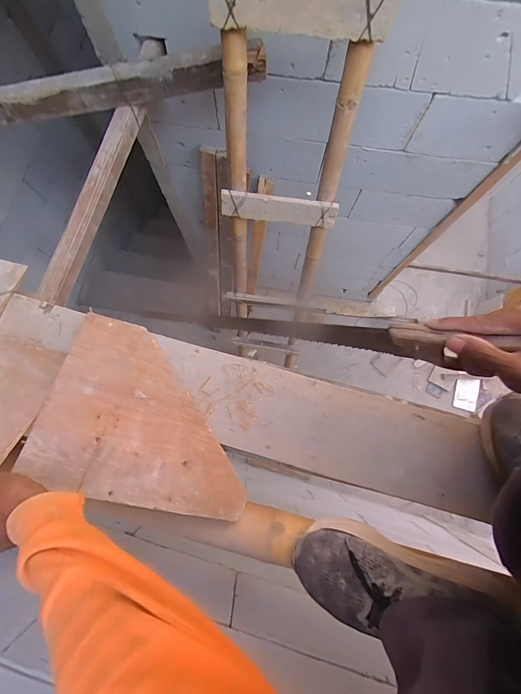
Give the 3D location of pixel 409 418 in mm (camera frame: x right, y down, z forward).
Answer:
(232, 109, 523)

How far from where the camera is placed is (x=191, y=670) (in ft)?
0.691

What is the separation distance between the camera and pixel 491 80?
0.790 meters

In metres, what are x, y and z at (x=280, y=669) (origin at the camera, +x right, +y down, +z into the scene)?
(0.028, 0.503, 0.543)

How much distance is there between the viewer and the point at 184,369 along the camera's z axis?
1.716 feet

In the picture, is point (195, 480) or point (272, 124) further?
point (272, 124)

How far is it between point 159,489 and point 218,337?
192.7 centimetres

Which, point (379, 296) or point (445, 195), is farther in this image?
point (379, 296)

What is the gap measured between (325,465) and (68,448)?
36.8 centimetres

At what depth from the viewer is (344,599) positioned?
1.413 ft

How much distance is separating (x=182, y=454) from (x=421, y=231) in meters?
1.438

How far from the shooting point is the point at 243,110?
0.698 meters

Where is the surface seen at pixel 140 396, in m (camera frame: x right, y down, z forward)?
(-0.182, 0.072, 0.484)

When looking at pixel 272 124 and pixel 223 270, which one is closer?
pixel 272 124

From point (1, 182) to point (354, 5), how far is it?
1804mm

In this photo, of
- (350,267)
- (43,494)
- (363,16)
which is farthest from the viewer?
(350,267)

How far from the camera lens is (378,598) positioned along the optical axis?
1.346 feet

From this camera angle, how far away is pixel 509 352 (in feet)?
1.083

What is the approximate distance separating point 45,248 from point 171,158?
1217mm

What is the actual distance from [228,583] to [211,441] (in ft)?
1.309

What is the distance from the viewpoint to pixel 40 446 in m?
0.429

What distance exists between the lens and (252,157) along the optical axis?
1.122 m

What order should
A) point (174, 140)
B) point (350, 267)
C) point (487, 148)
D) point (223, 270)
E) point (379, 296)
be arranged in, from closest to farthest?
1. point (487, 148)
2. point (174, 140)
3. point (223, 270)
4. point (350, 267)
5. point (379, 296)
